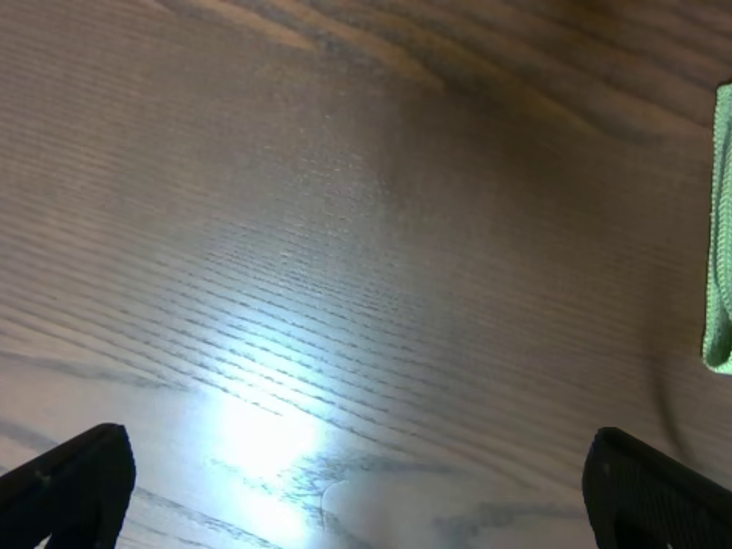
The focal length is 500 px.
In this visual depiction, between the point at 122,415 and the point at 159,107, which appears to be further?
the point at 122,415

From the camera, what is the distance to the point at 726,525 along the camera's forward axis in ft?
0.203

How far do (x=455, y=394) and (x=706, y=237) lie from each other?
142 millimetres

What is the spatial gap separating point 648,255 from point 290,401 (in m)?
0.192

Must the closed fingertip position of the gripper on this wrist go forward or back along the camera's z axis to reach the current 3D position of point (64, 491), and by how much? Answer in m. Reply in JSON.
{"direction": "back", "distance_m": 0.022}

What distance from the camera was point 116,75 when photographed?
23.5 centimetres

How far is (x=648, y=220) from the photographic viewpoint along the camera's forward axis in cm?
23.9

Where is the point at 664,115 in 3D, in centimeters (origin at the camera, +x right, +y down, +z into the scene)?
(13.8, -7.4, 23.2)

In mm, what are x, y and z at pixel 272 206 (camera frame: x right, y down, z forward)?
(-46, -33, 243)

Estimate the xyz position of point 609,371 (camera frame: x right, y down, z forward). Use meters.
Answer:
(0.121, 0.049, 0.250)

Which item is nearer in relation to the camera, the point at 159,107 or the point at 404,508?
the point at 159,107

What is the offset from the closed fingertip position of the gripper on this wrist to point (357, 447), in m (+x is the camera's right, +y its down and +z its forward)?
(-0.001, 0.057, 0.164)

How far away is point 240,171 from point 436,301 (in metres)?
0.116

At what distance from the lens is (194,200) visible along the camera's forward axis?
243mm

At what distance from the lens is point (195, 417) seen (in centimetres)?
25.9

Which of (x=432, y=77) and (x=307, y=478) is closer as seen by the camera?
(x=432, y=77)

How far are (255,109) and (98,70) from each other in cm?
7.9

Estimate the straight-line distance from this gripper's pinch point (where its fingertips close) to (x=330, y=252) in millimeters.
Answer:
157

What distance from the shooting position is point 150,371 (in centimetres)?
25.6

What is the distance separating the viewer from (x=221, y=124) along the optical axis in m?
0.238

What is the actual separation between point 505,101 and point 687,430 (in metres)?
0.189

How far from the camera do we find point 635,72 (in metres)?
0.229

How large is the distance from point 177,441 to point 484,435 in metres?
0.162

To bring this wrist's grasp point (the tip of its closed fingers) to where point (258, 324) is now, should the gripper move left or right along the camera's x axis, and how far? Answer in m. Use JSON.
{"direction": "left", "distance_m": 0.051}

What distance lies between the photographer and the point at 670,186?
0.775ft
